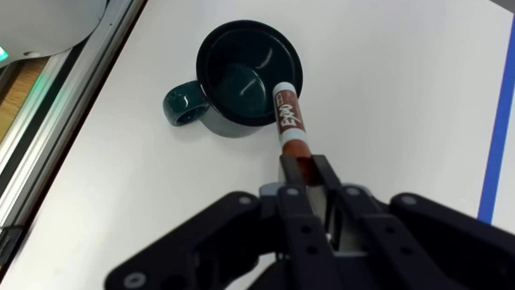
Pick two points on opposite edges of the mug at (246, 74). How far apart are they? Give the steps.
Real span ≈ 12.3 cm
Edges: (209, 129), (277, 30)
Apparent span = √((277 - 209)² + (129 - 30)²) = 120 px
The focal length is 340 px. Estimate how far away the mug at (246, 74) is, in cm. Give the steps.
Depth = focal length × real span / apparent span = 340 × 12.3 / 120 = 34.9 cm
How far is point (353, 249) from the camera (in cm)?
10.8
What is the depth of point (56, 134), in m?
0.326
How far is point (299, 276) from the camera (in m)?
0.077
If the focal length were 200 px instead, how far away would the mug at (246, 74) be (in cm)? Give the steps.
Depth = focal length × real span / apparent span = 200 × 12.3 / 120 = 20.5 cm
